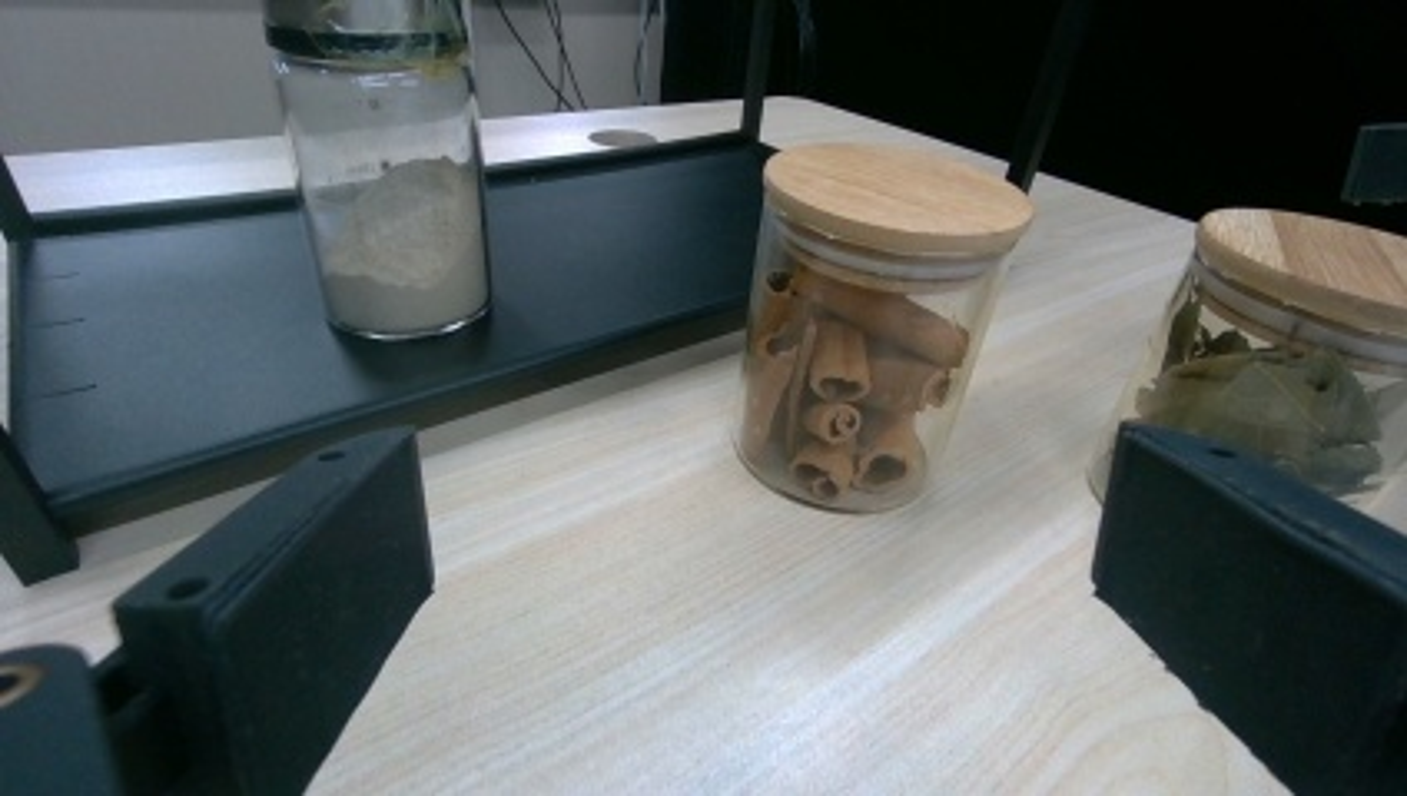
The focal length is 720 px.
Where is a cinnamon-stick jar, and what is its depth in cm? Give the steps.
Position in the image: (874, 326)
Opposite edges: (752, 315), (979, 341)
Size in pixels = sqrt((979 - 752)^2 + (341 - 315)^2) = 228 px
Real size: about 6.0 cm
Depth = focal length * real size / size in pixels = 720 * 6.0 / 228 = 18.9 cm
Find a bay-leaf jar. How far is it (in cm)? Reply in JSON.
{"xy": [1289, 356], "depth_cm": 17.0}
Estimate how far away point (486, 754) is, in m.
0.14
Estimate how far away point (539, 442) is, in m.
0.23
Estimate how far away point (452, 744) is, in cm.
14.4
